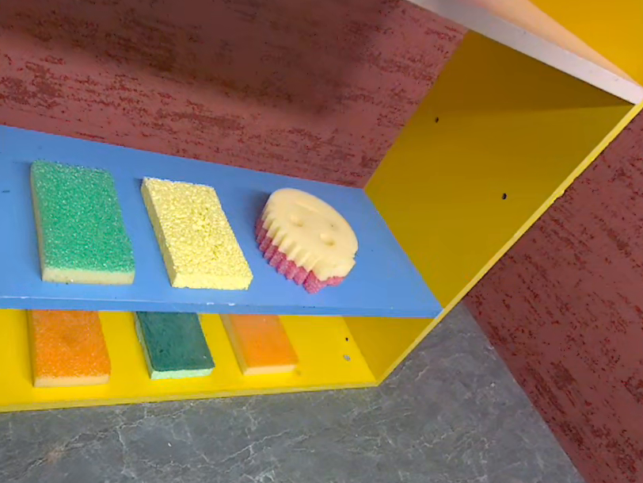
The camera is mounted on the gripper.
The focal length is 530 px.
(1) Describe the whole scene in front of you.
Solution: I see a yellow shelf unit with a blue middle shelf, tilted in my view, on a dark grey surface with pale veins. Three sponges sit on the blue shelf, including a scalloped one with a face, and three more rectangular ones lie on the level below. Behind and beside the unit is a mottled dark red surface.
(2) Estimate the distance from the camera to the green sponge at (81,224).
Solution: approx. 40.2 cm
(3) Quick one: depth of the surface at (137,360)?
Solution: approx. 51.9 cm
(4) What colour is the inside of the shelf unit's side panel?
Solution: Yellow
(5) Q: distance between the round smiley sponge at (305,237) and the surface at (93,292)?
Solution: approx. 21.0 cm
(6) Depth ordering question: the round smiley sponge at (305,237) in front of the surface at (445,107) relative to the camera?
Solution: yes
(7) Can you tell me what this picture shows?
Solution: It shows a brightly painted shelf unit holding several sponges on two levels, standing on a grey marbled surface.
